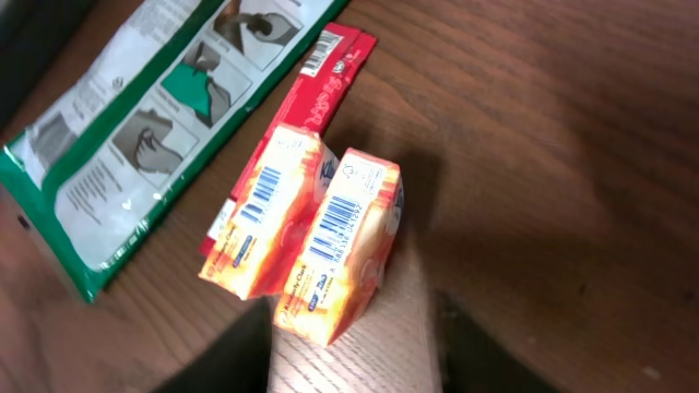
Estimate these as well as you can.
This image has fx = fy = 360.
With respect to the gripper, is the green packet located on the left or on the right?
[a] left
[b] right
a
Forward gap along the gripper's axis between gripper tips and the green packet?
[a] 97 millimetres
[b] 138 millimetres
b
